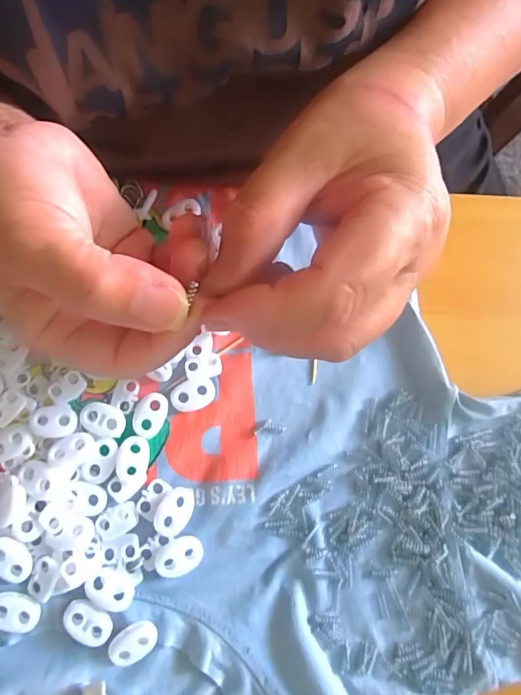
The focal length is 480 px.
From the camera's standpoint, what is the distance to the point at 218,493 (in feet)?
0.776

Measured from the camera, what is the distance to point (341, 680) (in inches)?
9.14

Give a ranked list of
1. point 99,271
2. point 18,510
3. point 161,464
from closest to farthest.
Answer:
point 99,271
point 18,510
point 161,464

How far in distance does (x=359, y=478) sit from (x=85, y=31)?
0.761 feet

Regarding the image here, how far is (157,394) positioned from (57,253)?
0.369ft

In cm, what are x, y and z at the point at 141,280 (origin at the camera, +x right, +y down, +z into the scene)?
(-3.8, -2.1, 14.6)

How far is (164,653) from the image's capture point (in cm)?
22.1

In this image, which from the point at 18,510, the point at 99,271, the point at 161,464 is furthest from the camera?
the point at 161,464

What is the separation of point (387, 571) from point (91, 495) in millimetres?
144

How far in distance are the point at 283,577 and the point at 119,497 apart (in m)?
0.086

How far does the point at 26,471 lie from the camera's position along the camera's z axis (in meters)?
0.219

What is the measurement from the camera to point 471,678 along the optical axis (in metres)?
0.238

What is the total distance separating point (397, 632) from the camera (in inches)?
9.47

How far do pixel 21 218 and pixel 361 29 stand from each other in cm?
15.7

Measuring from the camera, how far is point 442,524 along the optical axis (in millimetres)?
248

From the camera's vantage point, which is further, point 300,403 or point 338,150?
point 300,403

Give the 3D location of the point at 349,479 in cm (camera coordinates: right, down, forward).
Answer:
(4.2, 6.4, 25.0)

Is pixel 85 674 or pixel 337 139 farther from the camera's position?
pixel 85 674

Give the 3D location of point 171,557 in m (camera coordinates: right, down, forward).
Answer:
(-0.043, 0.096, 0.226)

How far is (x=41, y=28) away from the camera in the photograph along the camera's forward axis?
162 millimetres

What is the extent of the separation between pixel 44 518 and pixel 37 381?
0.065 meters

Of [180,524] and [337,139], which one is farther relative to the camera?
[180,524]

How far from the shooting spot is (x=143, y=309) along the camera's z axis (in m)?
0.148
